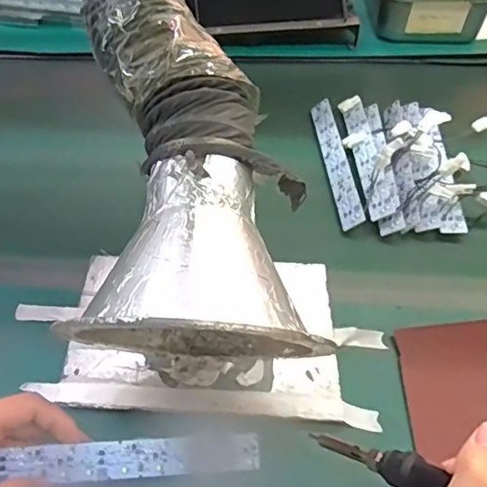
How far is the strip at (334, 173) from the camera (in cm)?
58.1
